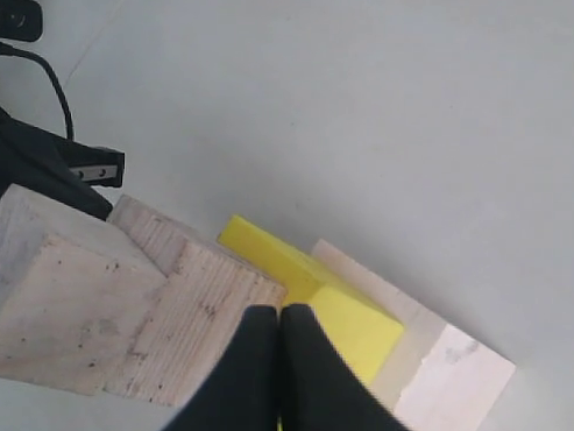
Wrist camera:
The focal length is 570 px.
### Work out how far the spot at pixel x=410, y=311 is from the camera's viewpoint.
Depth: 234 mm.

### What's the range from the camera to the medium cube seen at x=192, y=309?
It's roughly 179 mm from the lens.

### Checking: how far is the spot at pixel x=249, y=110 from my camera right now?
I'd estimate 491 mm.

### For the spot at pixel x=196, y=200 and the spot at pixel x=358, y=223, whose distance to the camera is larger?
I'd go with the spot at pixel x=196, y=200.

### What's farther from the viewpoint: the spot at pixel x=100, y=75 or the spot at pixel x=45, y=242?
the spot at pixel x=100, y=75

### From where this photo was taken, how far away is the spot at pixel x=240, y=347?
The camera is 95 mm from the spot at pixel x=240, y=347.

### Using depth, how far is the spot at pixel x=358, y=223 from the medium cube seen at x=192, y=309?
I get 210 mm.

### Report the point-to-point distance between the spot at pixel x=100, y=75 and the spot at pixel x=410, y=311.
About 587 mm apart.

